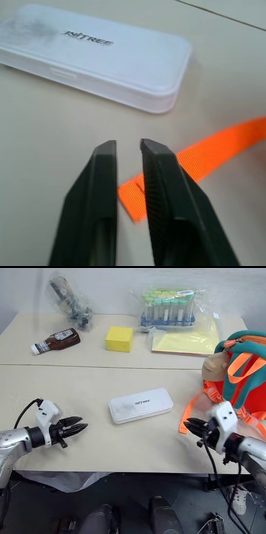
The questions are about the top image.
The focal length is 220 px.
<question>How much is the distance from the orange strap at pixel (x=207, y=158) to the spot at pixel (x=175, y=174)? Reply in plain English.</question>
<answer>Approximately 96 millimetres.</answer>
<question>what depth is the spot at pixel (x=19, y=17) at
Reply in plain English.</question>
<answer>Around 209 millimetres.</answer>
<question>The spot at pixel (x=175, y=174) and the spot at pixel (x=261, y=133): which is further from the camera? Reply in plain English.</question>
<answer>The spot at pixel (x=261, y=133), by depth.</answer>
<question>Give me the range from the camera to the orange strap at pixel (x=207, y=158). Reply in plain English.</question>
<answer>I'd estimate 155 millimetres.</answer>
